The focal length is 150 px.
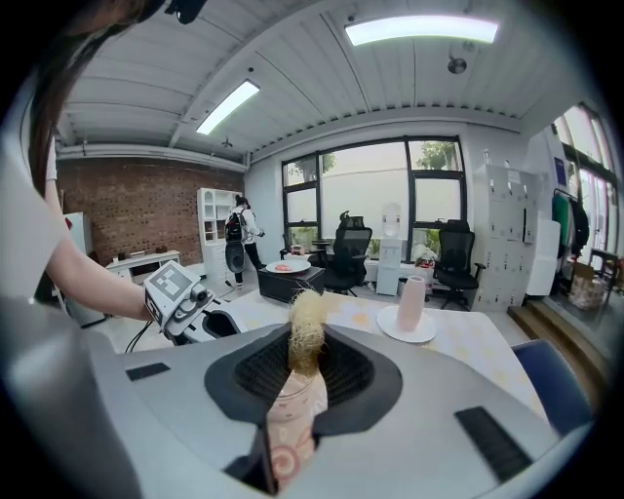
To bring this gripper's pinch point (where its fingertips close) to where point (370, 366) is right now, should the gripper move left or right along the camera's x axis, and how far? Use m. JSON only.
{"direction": "right", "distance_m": 0.033}

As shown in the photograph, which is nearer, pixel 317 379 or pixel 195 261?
pixel 317 379

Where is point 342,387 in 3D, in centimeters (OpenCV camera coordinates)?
(2.0, 7.8, 6.6)

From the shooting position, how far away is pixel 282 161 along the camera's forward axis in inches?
118.43

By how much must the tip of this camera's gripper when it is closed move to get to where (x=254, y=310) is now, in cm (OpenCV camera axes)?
(-15.7, 12.4, 31.4)

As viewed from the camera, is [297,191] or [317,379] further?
[297,191]

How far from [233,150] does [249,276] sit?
9.336 ft

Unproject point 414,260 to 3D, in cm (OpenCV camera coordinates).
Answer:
(166.8, 12.4, 201.4)

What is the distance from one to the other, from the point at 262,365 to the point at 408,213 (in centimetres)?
266.4

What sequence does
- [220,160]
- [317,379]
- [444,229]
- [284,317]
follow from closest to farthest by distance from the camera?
[317,379] → [284,317] → [444,229] → [220,160]

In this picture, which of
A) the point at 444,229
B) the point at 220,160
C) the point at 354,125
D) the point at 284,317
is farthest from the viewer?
the point at 220,160

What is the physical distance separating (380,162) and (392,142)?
0.408 meters

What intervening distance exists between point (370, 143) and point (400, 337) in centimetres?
291.5

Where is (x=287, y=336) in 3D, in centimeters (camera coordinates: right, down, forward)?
(-1.4, 5.6, 8.9)

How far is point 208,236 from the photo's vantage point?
266.6cm

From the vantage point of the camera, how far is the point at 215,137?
6.822 ft

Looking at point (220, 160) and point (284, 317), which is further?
point (220, 160)

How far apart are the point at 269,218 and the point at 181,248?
193.0 centimetres

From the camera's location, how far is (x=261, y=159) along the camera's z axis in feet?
9.774

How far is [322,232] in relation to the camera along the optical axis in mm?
2941

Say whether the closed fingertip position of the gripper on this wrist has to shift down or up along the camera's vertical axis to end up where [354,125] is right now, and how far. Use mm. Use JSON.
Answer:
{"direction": "up", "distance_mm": 2076}

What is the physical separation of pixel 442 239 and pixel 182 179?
14.508 ft

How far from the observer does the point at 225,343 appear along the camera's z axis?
61mm

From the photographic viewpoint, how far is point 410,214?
6.638 feet

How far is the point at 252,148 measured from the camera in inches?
109.14

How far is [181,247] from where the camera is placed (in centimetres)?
234.8

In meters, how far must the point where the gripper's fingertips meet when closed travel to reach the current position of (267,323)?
0.304
